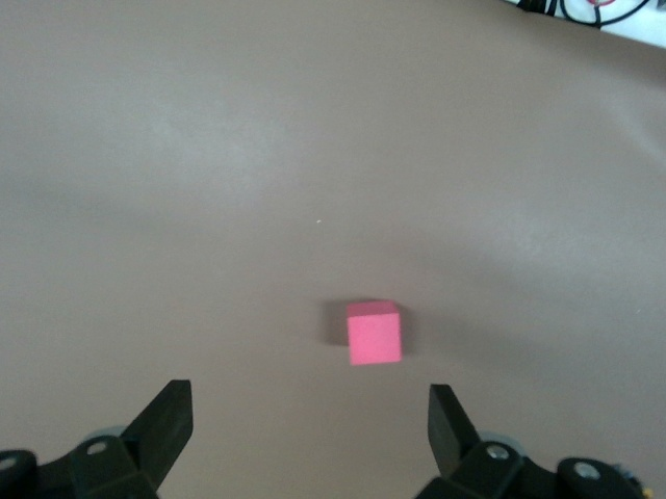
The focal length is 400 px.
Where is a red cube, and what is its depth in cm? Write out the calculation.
Pixel: (373, 336)
Edges: (373, 300), (375, 362)
Size in the image = sqrt((375 - 373)^2 + (362 - 300)^2) = 62 px
Actual size: about 8.0 cm
Distance = focal length * actual size / size in the image = 400 * 8.0 / 62 = 51.6 cm
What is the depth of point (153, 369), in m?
0.547
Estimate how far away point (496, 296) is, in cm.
52.4
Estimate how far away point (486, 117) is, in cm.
49.3
